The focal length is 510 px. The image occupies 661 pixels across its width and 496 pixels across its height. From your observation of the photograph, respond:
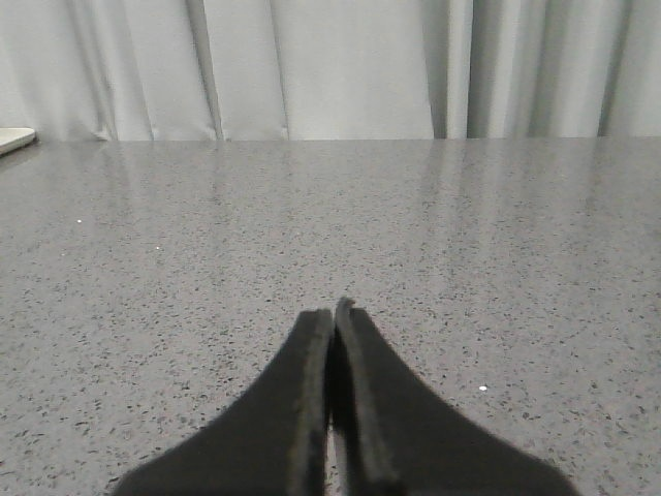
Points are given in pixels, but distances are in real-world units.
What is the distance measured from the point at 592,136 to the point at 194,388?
0.632 m

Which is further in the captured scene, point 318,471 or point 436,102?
point 436,102

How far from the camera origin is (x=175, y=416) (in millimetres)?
217

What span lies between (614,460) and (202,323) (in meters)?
0.202

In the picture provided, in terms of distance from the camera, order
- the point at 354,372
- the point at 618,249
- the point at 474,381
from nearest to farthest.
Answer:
the point at 354,372 < the point at 474,381 < the point at 618,249

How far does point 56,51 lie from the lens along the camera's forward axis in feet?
2.112

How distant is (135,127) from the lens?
686 mm

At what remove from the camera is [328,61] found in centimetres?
65.3

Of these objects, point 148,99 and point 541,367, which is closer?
point 541,367

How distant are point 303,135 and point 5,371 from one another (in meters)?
0.497

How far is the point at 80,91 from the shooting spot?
0.666 meters

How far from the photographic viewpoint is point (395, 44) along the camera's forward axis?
2.067ft

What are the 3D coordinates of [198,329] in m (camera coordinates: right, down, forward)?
(-0.072, 0.057, 0.277)

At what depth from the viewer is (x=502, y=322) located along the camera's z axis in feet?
0.911

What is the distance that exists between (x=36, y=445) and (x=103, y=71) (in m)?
0.574

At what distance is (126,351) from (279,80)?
0.470 meters

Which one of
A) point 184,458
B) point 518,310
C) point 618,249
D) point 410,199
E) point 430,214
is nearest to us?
point 184,458

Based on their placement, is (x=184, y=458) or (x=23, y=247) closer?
(x=184, y=458)

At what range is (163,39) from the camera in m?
0.632

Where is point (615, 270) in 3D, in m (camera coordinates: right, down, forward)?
(0.184, 0.029, 0.331)

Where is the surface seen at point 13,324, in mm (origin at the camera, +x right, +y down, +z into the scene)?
(-177, 56, 285)

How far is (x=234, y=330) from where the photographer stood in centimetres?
27.6

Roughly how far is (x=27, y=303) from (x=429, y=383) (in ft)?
0.786
